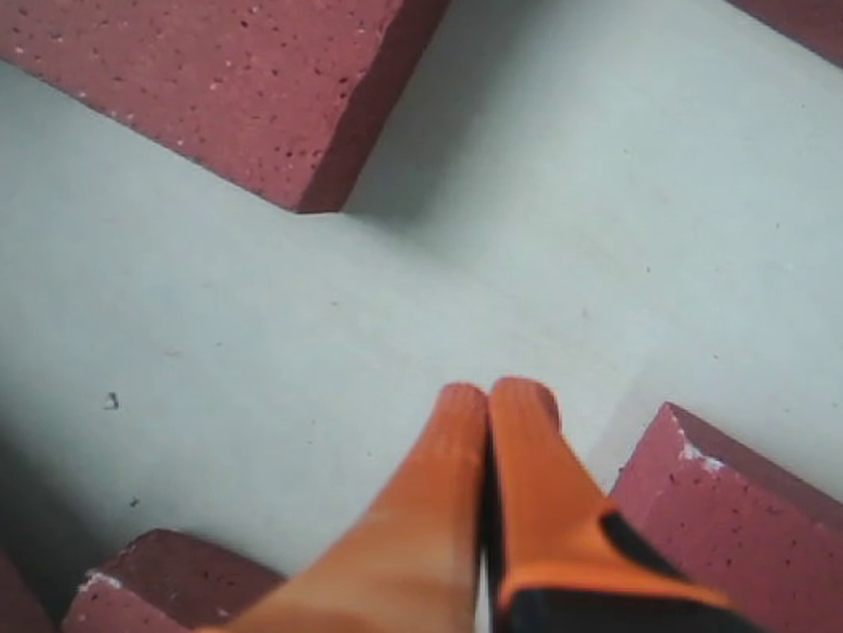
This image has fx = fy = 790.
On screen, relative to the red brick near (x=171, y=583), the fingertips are higher.
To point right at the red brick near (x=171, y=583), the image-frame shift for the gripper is down.
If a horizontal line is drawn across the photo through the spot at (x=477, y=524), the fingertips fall above it.
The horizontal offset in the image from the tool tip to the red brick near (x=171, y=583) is 0.10m to the left.
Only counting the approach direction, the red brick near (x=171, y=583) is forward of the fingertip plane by 0.09m.
